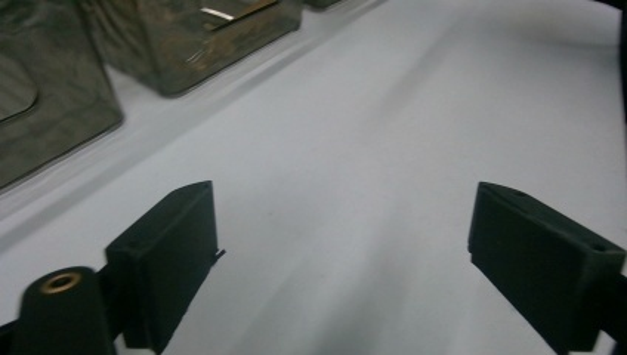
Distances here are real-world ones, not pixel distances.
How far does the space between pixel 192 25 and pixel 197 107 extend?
1.89 inches

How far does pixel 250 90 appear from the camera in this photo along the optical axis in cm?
22.4

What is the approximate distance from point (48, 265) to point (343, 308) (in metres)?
0.124

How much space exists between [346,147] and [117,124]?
13.5 centimetres

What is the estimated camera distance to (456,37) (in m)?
0.315

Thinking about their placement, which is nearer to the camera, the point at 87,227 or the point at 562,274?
the point at 562,274

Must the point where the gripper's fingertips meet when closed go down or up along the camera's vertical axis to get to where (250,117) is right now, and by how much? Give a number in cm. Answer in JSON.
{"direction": "up", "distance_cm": 4.6}

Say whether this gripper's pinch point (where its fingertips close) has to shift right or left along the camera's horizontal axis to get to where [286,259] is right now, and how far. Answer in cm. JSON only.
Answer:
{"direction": "left", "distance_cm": 2.2}

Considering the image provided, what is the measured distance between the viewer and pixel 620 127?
0.794 ft

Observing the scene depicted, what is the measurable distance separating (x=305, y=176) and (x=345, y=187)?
0.023 metres

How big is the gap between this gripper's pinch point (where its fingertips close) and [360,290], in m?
0.050

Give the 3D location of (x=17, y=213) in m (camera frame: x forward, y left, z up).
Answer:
(0.145, 0.135, -0.016)

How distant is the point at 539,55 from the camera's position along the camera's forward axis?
30.7 cm

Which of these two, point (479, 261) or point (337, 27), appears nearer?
point (479, 261)

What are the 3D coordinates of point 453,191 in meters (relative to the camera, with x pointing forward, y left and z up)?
(0.183, -0.080, -0.008)

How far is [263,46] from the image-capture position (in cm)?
26.1

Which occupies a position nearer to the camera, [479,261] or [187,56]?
[479,261]

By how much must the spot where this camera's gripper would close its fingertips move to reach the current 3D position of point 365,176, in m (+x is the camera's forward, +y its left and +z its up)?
(0.070, -0.020, 0.008)

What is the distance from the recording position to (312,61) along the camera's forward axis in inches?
10.13

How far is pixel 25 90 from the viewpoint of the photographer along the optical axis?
138 mm

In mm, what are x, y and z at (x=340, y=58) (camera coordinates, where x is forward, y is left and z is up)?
(265, -23, 99)

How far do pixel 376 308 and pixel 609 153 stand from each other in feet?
0.693

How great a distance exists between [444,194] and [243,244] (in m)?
0.113

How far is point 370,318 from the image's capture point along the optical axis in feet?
0.434

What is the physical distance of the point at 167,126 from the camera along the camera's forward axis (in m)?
0.192

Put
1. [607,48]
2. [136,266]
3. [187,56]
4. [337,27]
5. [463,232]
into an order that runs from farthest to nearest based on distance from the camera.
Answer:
[607,48]
[337,27]
[187,56]
[463,232]
[136,266]

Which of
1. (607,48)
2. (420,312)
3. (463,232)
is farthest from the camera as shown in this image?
(607,48)
